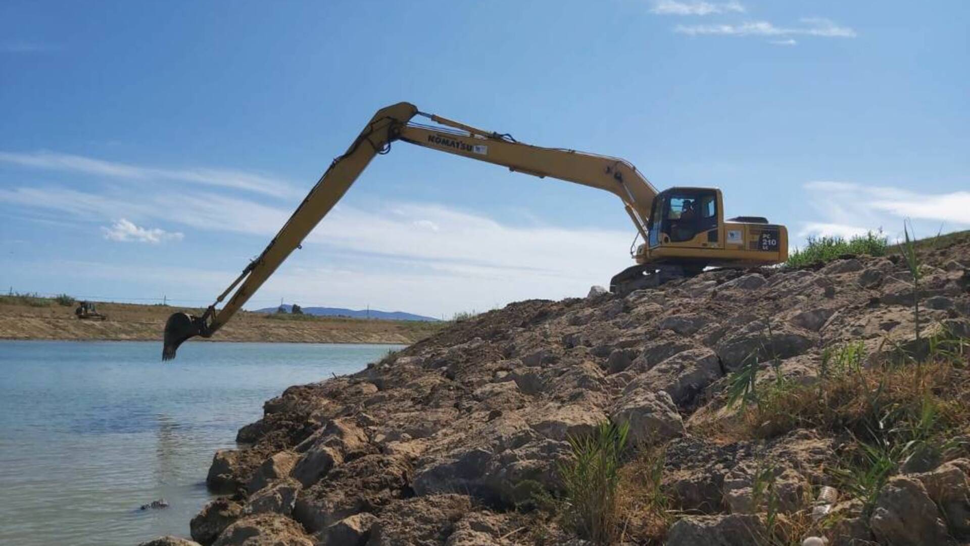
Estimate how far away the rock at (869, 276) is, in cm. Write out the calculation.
Endpoints: (857, 280), (885, 274)
Physical size ≈ 37.5 cm
Size in pixels = √((885 − 857)² + (280 − 274)²) = 29 px
Focal length ≈ 830 px
Distance from the camera = focal length × physical size / size in pixels = 830 × 37.5 / 29 = 1073.3 cm
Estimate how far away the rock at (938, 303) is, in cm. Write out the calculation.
Endpoints: (923, 302), (953, 303)
Physical size ≈ 31.5 cm
Size in pixels = √((953 − 923)² + (303 − 302)²) = 30 px
Distance from the camera = focal length × physical size / size in pixels = 830 × 31.5 / 30 = 871.5 cm
